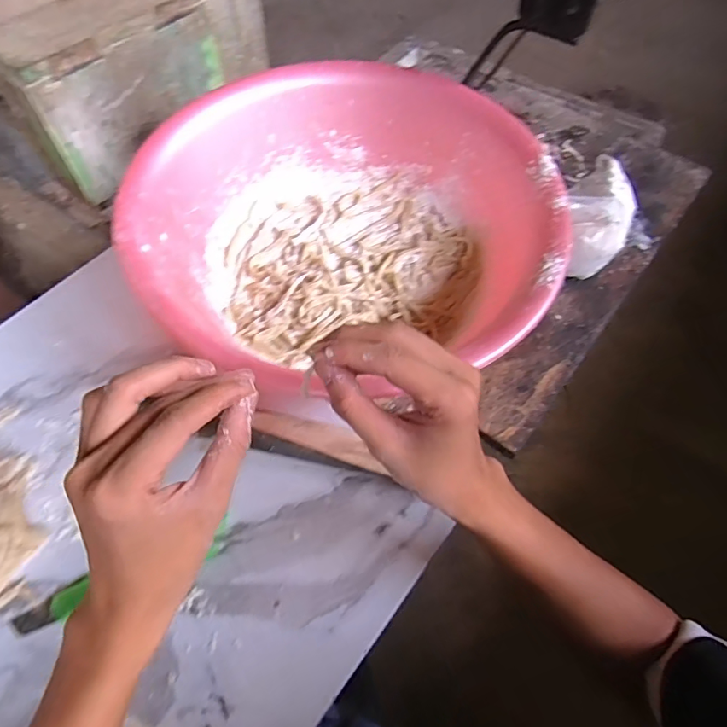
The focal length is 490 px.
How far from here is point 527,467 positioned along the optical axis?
1346mm

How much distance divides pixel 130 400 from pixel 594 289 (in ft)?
1.66

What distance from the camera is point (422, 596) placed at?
1080 mm

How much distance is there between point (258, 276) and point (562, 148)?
1.556 ft

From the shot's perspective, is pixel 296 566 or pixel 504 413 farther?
pixel 504 413

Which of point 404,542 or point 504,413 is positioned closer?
point 404,542

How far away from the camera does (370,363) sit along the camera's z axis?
0.846 ft

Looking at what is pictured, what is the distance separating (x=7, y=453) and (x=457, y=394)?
1.367 feet

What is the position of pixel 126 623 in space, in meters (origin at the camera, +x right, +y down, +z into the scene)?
(-0.116, 0.128, 0.241)

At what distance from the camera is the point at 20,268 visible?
3.584ft

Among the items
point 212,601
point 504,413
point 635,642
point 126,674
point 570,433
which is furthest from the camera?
point 570,433

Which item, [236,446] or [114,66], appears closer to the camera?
[236,446]

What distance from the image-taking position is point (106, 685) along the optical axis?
0.781ft

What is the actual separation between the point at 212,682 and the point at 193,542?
0.18 metres

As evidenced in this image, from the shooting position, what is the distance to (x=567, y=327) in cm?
53.2

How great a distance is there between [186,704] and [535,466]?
3.818 feet

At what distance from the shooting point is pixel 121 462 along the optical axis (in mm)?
220

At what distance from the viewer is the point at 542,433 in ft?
4.40

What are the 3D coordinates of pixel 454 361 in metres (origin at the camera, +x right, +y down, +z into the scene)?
(0.051, -0.001, 0.276)

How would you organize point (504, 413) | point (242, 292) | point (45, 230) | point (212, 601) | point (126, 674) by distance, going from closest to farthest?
point (126, 674), point (212, 601), point (504, 413), point (242, 292), point (45, 230)

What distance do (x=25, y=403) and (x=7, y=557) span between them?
5.78 inches

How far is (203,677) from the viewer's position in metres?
0.36

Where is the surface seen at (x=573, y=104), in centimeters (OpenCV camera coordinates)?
(80.1, -98.6, 186.4)
